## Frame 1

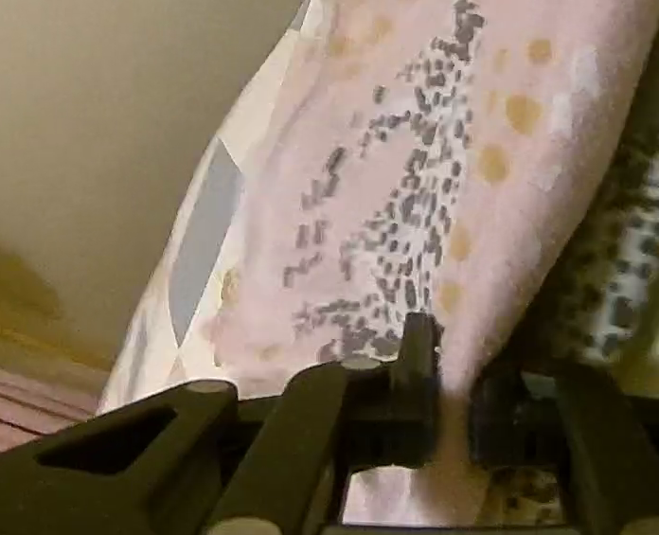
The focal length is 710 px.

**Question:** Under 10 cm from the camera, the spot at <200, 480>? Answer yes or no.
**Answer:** yes

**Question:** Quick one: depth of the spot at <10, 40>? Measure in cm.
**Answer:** 146.8

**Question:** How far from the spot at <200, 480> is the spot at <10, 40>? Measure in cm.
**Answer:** 165.9

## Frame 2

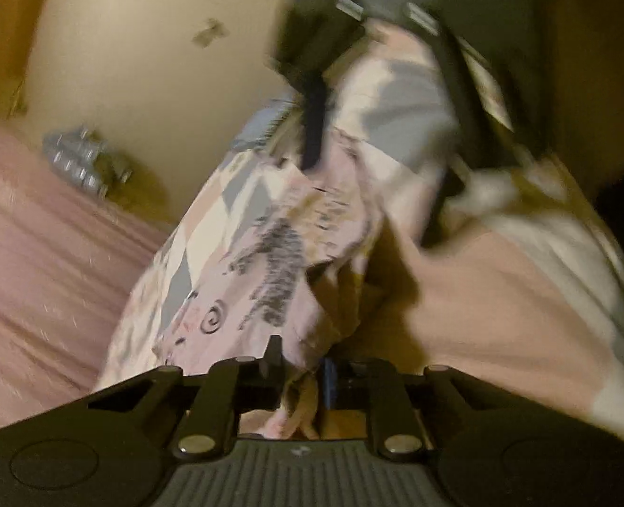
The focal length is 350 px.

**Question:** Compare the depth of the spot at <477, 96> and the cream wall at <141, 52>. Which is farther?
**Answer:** cream wall at <141, 52>

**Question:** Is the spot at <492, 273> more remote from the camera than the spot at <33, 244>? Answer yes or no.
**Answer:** no

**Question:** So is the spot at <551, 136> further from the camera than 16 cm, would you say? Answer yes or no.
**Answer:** no

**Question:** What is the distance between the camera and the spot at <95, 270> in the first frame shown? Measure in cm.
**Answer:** 188.6

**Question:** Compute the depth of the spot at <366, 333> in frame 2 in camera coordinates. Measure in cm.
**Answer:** 15.7

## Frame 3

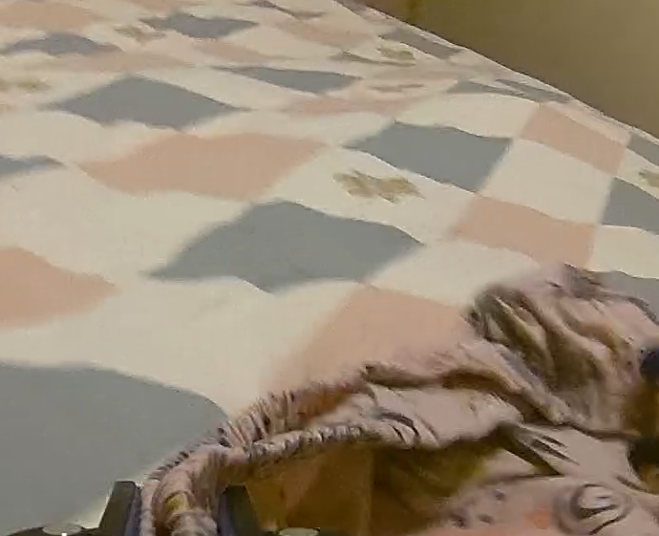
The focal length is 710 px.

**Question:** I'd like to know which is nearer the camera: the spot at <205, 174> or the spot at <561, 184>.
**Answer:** spot at <205, 174>

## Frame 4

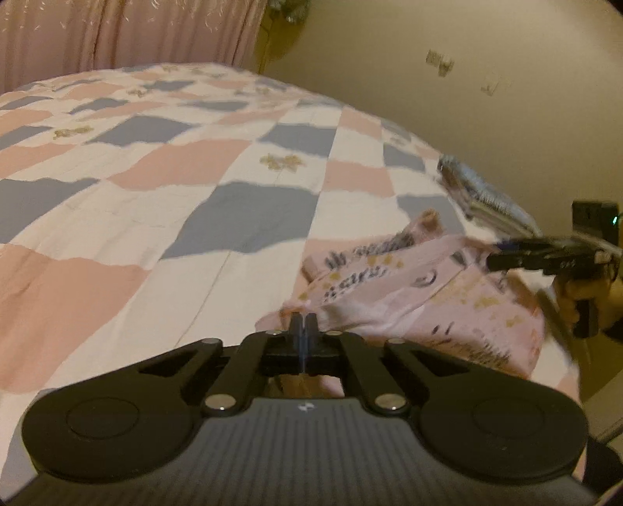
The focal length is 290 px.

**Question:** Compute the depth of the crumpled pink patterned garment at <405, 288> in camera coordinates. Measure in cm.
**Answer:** 20.7

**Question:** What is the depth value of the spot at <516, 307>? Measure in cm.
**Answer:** 21.6

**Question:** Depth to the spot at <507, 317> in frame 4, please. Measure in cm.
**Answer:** 20.1

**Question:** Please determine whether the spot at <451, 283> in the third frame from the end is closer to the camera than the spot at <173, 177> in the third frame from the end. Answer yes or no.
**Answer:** yes

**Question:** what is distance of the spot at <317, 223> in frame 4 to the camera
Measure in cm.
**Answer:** 30.6

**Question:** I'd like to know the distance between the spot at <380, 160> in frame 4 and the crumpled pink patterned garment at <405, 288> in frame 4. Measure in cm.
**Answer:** 42.8

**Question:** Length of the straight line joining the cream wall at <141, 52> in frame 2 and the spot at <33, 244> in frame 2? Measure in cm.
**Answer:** 128.4

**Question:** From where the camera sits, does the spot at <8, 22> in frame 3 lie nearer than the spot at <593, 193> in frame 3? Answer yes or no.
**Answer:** no

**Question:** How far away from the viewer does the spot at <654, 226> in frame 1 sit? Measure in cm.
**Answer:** 10.8

